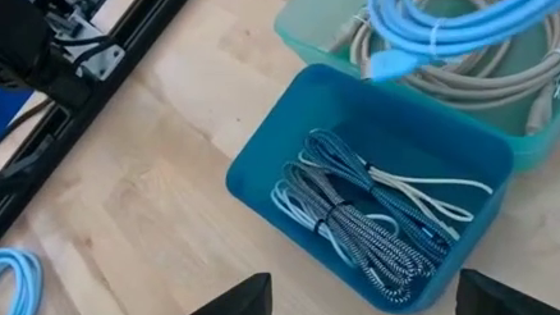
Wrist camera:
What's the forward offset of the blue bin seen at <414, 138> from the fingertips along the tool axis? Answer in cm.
~23.2 centimetres
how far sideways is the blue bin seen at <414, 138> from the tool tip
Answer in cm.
6.3 centimetres to the right
